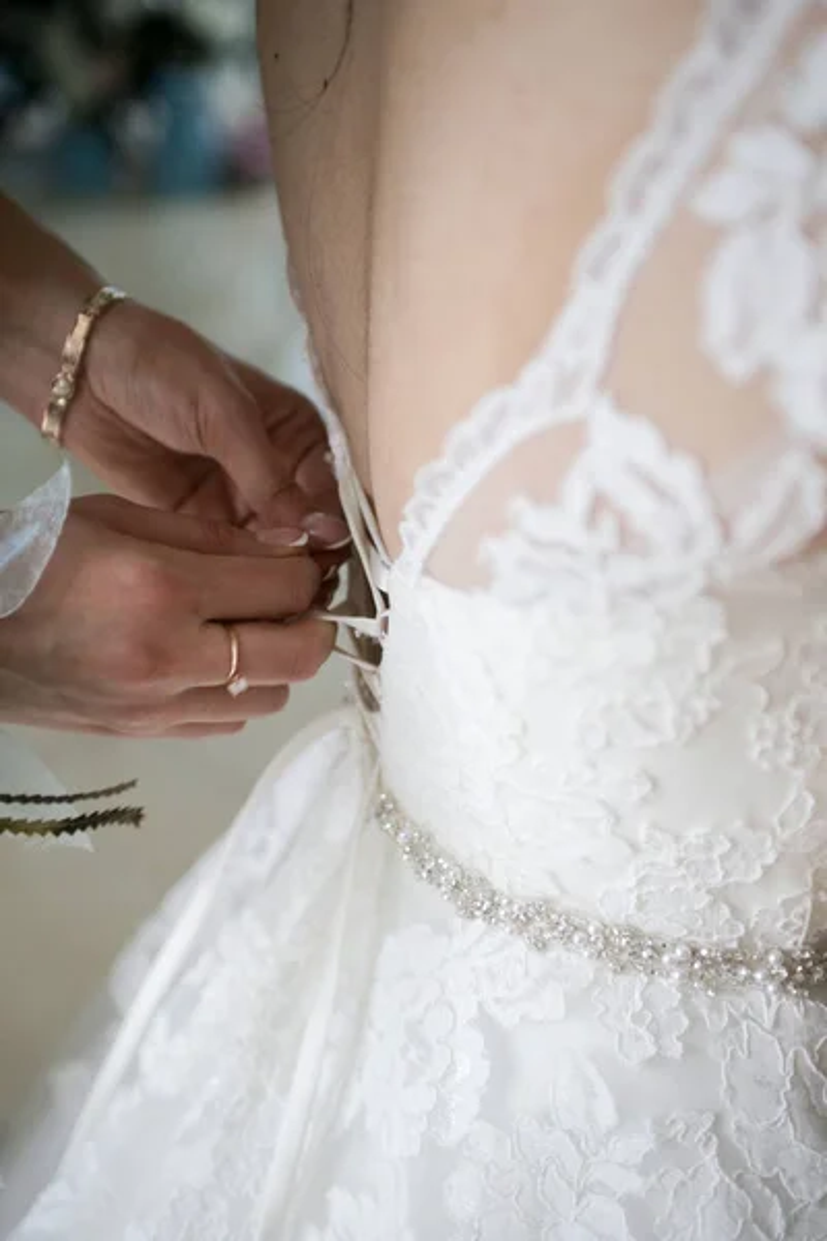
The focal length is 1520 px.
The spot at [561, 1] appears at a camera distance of 33 centimeters.
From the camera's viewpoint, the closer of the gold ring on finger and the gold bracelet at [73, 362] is the gold ring on finger.
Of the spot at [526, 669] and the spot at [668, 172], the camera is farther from the spot at [526, 669].
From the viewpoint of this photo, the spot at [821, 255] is 32 centimeters away.
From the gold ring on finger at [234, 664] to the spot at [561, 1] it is 20 centimeters.
